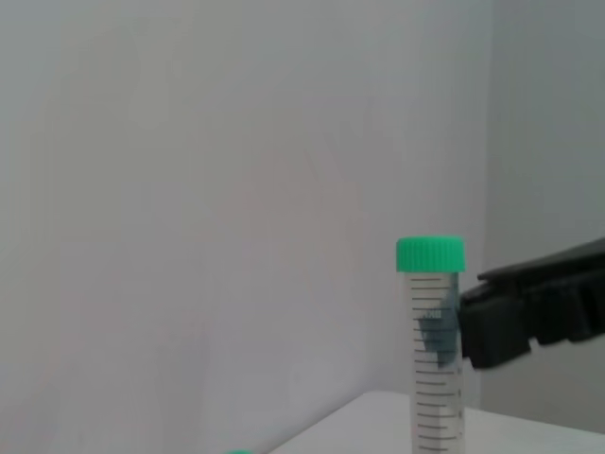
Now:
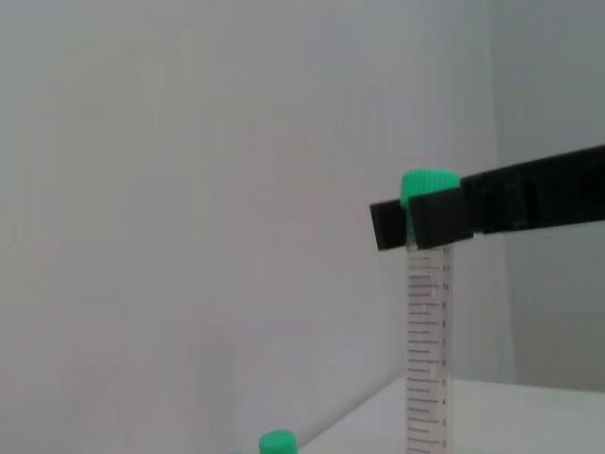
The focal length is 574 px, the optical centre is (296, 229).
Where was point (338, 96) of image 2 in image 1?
[334, 102]
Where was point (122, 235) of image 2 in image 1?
[92, 225]
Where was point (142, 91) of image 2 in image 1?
[129, 75]
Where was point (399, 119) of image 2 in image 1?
[393, 132]
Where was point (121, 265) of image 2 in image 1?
[88, 257]
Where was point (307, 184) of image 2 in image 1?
[293, 190]
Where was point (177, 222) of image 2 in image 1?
[153, 217]
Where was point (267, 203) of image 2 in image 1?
[250, 206]
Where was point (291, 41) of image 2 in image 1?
[292, 39]
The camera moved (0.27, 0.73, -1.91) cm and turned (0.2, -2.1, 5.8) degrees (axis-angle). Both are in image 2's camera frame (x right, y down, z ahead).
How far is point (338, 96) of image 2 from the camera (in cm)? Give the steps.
Same point in image 1: (334, 102)
Lens distortion: small
With the camera's turn undone = (334, 102) rotated by (-0.2, 2.1, -5.8) degrees = (342, 99)
Parallax in x = 342 − 338 = 4 px, too small to triangulate
Depth by eye ≈ 56.0 cm
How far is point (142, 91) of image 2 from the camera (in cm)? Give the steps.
Same point in image 1: (129, 75)
Lens distortion: small
With the camera's turn undone = (129, 75) rotated by (-0.2, 2.1, -5.8) degrees = (137, 95)
Parallax in x = 137 − 142 = -5 px, too small to triangulate
Depth by eye ≈ 39.6 cm
